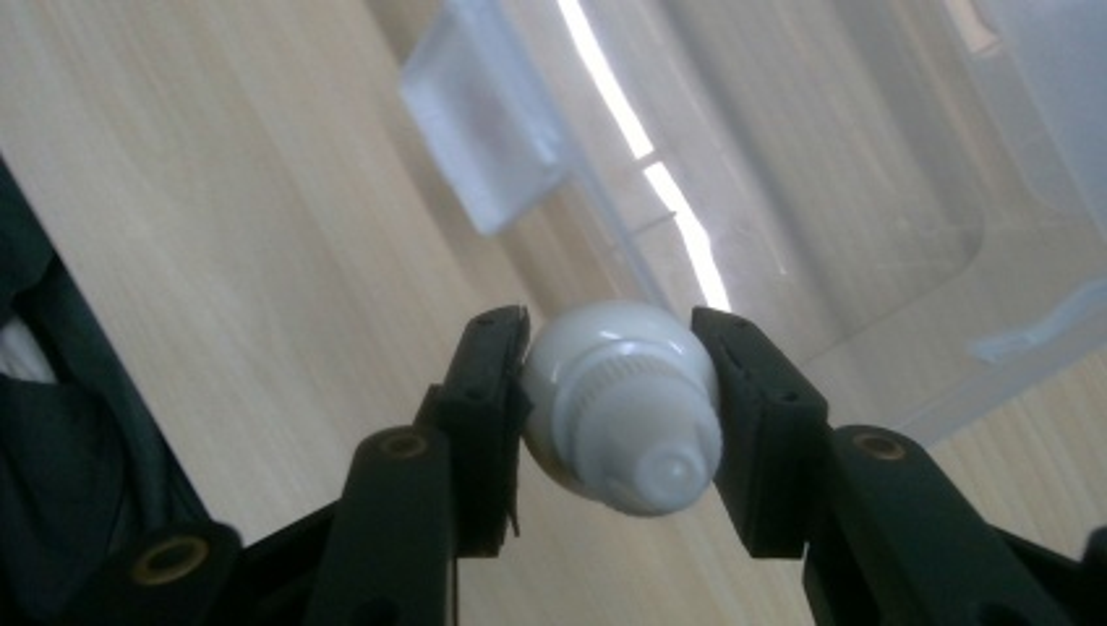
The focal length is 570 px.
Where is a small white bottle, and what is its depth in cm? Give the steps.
Pixel: (620, 384)
Edges: (533, 409), (716, 409)
Span in pixels = 716 - 533 = 183 px
Actual span ≈ 2.6 cm
Distance = focal length × actual span / span in pixels = 570 × 2.6 / 183 = 8.1 cm
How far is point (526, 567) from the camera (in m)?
0.27
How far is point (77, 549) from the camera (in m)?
0.33
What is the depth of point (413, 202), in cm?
26.5
